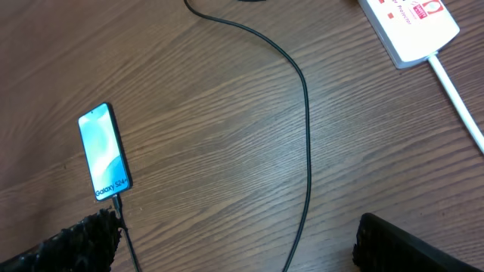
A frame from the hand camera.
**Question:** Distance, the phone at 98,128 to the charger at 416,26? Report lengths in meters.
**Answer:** 0.48 meters

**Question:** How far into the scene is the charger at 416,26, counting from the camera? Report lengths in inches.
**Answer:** 11 inches

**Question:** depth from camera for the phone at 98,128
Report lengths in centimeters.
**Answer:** 42 centimeters

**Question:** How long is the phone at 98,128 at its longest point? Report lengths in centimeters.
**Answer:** 15 centimeters

